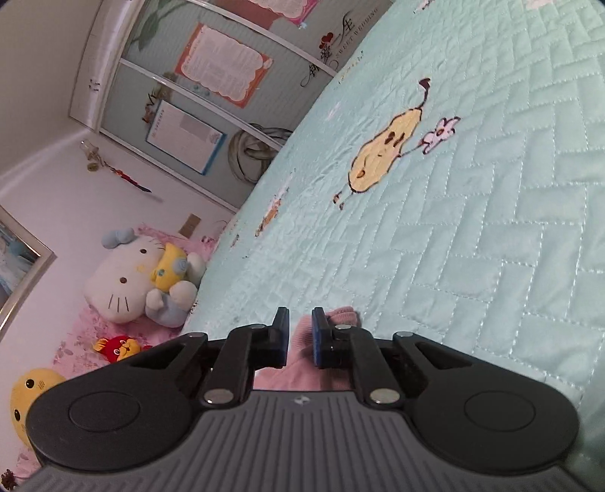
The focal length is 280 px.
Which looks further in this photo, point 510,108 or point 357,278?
point 357,278

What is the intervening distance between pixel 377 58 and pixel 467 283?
482 mm

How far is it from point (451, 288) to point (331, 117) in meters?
0.451

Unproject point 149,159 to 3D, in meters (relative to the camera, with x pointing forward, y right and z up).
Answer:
(2.132, -1.346, 0.769)

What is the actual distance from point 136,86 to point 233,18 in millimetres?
954

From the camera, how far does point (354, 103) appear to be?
37.9 cm

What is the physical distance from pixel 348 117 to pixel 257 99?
1726 millimetres

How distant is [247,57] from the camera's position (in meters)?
1.597

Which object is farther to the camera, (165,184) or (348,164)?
(165,184)

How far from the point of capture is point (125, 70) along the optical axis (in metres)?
1.607

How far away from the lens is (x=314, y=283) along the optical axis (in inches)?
8.06

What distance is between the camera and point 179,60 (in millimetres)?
1598

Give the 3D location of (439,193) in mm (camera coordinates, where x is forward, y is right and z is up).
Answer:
(127, 67, 26)

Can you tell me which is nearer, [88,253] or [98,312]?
[98,312]

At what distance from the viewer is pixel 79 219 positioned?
1441 mm

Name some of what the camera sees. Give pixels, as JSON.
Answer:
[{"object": "pink garment", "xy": [303, 363]}]

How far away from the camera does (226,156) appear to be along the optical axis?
2086mm

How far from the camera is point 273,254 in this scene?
0.338 meters
